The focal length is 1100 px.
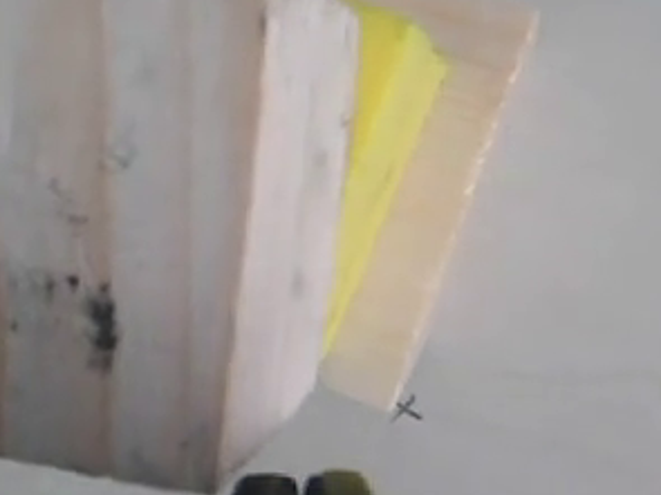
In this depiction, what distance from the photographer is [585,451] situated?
286mm

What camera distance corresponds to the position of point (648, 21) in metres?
0.275

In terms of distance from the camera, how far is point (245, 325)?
10.3 cm

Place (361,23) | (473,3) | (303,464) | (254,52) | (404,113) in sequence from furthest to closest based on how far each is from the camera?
(303,464)
(473,3)
(404,113)
(361,23)
(254,52)

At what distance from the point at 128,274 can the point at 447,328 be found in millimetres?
196

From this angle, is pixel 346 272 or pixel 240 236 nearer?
pixel 240 236

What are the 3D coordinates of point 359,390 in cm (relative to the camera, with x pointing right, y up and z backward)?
(0.5, -2.7, -21.0)

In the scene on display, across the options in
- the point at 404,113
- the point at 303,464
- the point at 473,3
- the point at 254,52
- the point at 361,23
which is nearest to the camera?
the point at 254,52

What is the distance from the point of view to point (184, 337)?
0.100 metres

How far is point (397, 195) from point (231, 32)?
0.108m

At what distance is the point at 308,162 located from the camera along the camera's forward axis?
0.119 meters

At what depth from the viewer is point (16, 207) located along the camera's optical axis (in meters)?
0.102

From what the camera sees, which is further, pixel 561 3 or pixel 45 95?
pixel 561 3

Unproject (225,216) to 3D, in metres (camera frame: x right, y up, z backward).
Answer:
(-0.009, 0.003, -0.099)

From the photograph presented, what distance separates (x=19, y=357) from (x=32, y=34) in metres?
0.030

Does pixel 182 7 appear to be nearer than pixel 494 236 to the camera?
Yes

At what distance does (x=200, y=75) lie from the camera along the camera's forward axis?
98 millimetres

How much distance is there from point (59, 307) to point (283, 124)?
2.7 cm

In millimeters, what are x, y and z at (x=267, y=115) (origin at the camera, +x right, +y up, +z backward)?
(-6, 12, -99)

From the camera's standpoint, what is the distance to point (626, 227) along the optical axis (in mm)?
279

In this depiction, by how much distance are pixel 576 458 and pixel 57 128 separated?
216mm

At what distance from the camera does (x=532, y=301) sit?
28.5 cm

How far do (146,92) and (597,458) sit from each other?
21.5 centimetres
